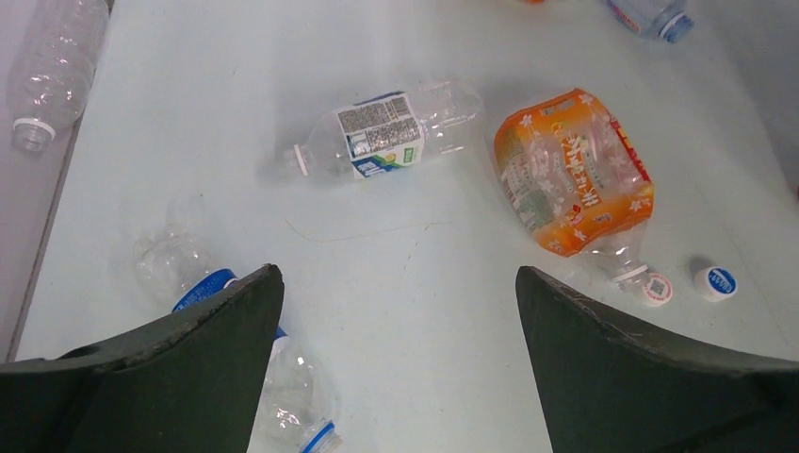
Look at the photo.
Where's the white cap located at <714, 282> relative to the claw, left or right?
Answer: Right
